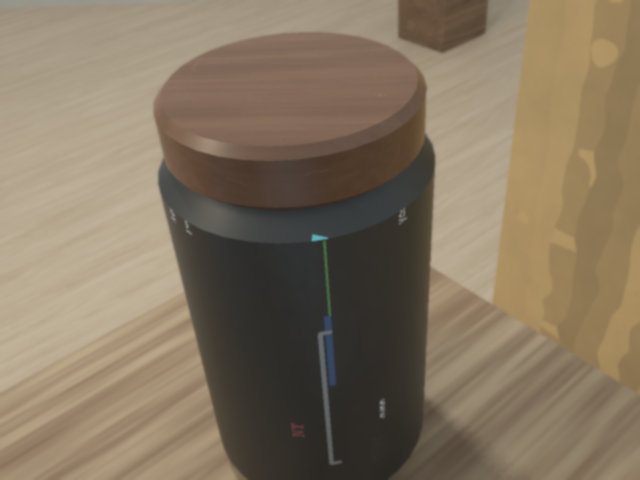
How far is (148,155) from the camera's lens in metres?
2.194

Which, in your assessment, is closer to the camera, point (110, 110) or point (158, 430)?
point (158, 430)

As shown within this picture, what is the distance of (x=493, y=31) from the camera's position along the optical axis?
2.809m

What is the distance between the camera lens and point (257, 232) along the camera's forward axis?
0.466ft

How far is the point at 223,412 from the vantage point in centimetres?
19.3

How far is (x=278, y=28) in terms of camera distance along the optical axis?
2980 millimetres

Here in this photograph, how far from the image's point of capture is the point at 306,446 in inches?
7.22

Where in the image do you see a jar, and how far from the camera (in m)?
(304, 247), 0.142 m

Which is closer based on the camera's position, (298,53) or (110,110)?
(298,53)

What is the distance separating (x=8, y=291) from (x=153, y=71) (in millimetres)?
1274

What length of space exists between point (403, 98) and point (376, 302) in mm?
46

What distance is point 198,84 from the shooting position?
0.156 m

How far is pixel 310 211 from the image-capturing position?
142 mm

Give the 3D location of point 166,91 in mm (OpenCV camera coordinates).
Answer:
(-34, -33, 154)

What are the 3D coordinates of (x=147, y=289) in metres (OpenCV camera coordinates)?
(-0.420, 0.121, 1.684)

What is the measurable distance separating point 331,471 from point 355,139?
10.1 cm

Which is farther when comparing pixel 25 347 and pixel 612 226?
pixel 25 347

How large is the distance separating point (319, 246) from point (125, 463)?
12.3cm
